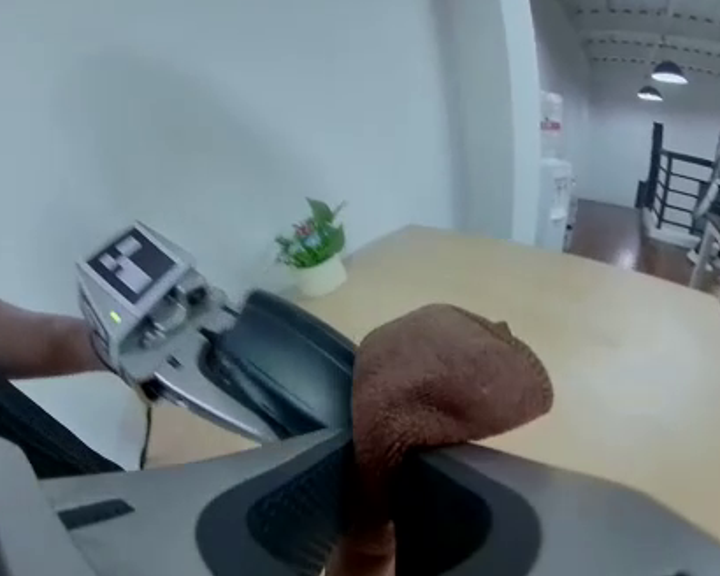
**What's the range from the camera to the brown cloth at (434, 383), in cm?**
Roughly 9.0 centimetres from the viewpoint.

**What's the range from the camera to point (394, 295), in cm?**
Roughly 59.7 centimetres.

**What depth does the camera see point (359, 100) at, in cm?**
Looks like 72.1 centimetres.

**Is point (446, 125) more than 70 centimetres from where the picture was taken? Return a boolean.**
true

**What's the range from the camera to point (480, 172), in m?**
The camera is 1.134 metres from point (480, 172).

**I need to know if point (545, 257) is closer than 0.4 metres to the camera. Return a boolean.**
false

